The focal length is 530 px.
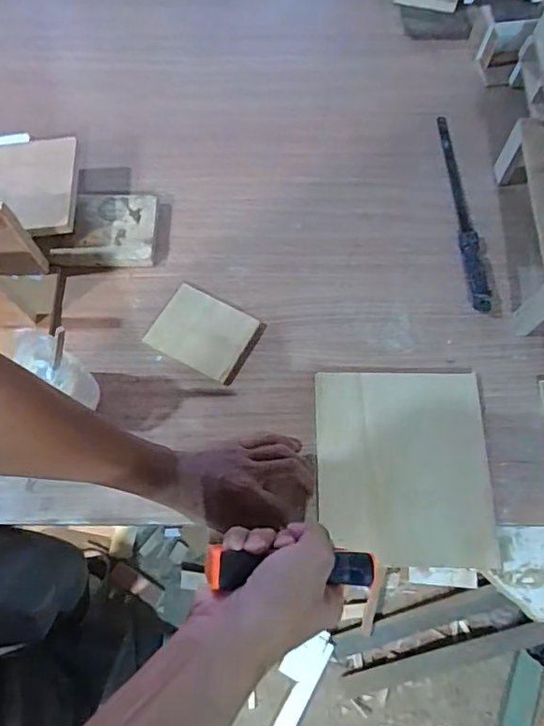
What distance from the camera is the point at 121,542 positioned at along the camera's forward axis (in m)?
1.213

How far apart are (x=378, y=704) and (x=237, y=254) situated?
0.996m

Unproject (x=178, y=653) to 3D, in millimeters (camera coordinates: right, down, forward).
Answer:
(-50, 157, 283)

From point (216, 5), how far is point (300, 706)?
1.319 metres

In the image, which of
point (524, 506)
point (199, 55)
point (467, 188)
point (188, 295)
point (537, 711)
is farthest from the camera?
point (537, 711)

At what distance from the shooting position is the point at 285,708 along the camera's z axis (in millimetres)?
1105

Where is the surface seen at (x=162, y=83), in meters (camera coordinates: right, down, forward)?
(-0.158, -0.401, 0.756)

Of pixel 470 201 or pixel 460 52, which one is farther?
pixel 460 52

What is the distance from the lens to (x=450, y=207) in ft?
2.200

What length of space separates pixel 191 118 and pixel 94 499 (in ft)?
1.725

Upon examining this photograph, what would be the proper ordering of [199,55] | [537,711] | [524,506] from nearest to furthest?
[524,506] → [199,55] → [537,711]

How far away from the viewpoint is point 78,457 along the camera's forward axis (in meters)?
0.402

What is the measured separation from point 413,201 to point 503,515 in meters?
0.391

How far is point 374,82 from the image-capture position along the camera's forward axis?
2.459 feet

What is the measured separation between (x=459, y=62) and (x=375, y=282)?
15.44 inches

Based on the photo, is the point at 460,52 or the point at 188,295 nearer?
the point at 188,295

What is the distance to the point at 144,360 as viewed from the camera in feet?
1.977

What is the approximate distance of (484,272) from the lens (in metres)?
0.640

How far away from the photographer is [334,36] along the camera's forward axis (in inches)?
30.35

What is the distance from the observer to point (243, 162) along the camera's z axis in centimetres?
70.4

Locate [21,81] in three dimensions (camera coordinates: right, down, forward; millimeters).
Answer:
(-365, -410, 762)

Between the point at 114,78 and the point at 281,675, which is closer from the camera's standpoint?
the point at 114,78

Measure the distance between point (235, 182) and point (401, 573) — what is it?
0.911 meters
